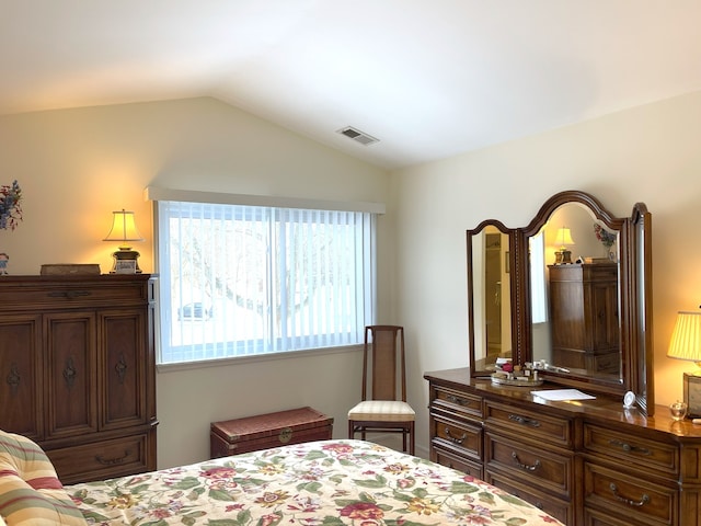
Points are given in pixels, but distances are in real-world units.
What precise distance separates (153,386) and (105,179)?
139 cm

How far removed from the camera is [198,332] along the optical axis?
381 centimetres

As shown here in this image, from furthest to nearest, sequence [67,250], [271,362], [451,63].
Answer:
[271,362] > [67,250] > [451,63]

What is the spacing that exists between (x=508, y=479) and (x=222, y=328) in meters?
2.15

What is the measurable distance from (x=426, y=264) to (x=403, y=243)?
1.14 feet

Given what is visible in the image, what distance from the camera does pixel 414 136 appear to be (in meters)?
3.84

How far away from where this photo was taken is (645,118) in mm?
2840

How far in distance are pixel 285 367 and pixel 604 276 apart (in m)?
2.35

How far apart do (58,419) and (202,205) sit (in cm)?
164

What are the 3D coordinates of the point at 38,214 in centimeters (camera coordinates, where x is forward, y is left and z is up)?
(330, 190, 30)

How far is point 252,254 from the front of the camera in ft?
13.2

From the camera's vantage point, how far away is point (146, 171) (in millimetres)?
3645

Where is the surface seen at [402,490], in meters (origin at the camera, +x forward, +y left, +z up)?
(1.87, -0.18, -0.78)

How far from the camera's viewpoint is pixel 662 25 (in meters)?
2.24

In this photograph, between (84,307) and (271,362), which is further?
(271,362)

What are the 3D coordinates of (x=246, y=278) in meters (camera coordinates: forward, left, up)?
(4.00, 0.76, -0.12)

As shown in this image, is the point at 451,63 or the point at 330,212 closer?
the point at 451,63

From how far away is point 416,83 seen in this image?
3143 millimetres

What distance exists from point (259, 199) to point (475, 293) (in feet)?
5.51

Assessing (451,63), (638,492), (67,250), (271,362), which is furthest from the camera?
(271,362)

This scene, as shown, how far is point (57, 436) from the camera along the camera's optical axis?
282 cm

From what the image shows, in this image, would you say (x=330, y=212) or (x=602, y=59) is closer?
(x=602, y=59)

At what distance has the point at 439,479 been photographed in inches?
77.9
